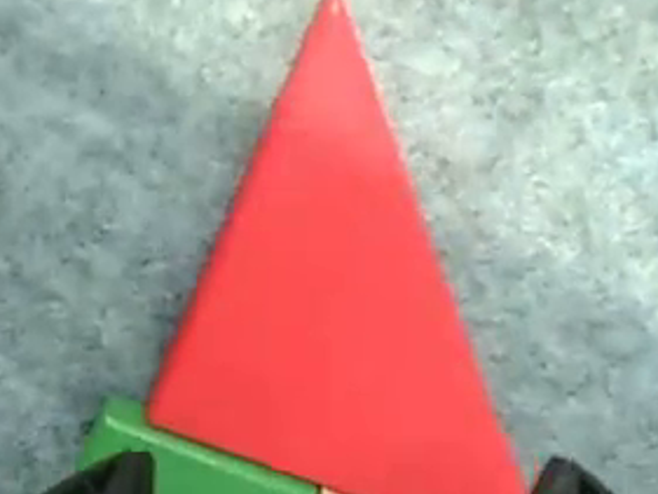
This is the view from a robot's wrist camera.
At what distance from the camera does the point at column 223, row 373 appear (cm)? Depth: 15.3 centimetres.
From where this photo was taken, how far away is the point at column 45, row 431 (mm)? I'd say 164 millimetres.
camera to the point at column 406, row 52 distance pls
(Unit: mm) The depth is 147 millimetres.
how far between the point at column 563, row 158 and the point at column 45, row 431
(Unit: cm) About 8.9 centimetres apart.
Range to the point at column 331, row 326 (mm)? It's 152 millimetres away.
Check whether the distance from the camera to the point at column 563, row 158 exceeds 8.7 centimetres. yes
